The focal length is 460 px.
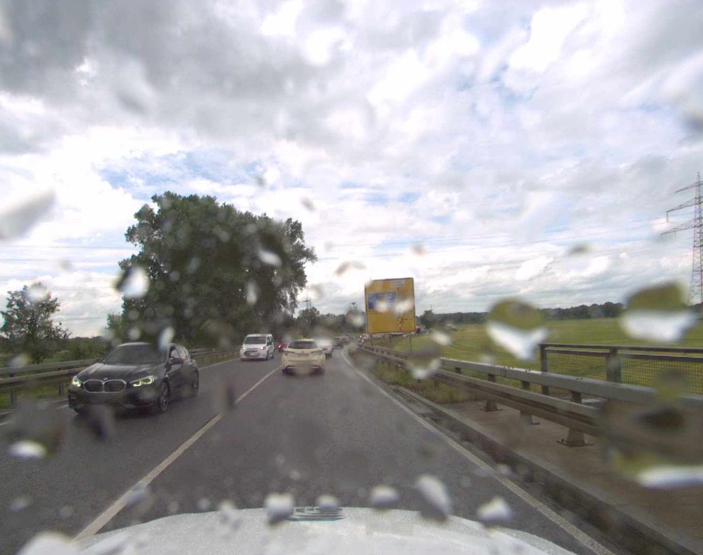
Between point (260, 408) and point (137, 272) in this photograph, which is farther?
point (137, 272)

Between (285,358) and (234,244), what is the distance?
197 feet

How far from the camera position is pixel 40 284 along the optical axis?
42727 millimetres

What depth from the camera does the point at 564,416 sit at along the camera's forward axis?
5.63 metres

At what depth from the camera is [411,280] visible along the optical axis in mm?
39236

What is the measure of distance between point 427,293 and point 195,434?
108 feet

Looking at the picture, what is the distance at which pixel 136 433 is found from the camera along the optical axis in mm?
6897

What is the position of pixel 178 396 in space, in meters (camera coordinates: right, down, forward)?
(-3.82, 2.57, 9.60)

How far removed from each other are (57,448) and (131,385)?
118 inches

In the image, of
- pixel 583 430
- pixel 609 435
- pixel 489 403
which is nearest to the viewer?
pixel 609 435

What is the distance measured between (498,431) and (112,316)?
7821cm

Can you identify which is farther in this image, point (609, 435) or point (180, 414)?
point (180, 414)

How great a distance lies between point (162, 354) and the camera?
35.6 feet

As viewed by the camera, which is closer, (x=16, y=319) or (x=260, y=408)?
(x=260, y=408)

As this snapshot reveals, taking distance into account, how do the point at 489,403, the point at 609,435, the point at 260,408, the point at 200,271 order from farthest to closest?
the point at 200,271
the point at 260,408
the point at 489,403
the point at 609,435

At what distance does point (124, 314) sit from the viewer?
70.0m

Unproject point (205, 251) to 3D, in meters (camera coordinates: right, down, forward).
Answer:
(-22.18, -3.89, 68.46)

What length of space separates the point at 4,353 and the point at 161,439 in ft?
145

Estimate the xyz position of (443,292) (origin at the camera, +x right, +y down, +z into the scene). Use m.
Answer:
(7.29, 1.34, 38.44)

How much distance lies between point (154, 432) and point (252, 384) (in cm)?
714

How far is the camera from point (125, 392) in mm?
8677

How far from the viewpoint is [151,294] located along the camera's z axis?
71.0m

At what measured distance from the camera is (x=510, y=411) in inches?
320
